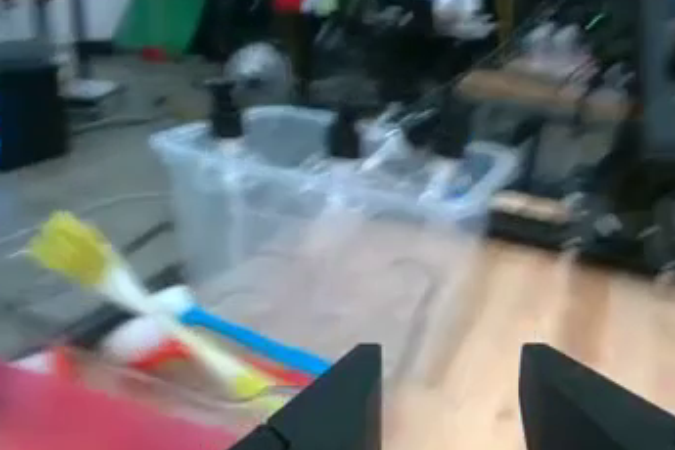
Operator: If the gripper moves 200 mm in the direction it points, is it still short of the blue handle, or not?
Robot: Yep
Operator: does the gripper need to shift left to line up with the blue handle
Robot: Yep
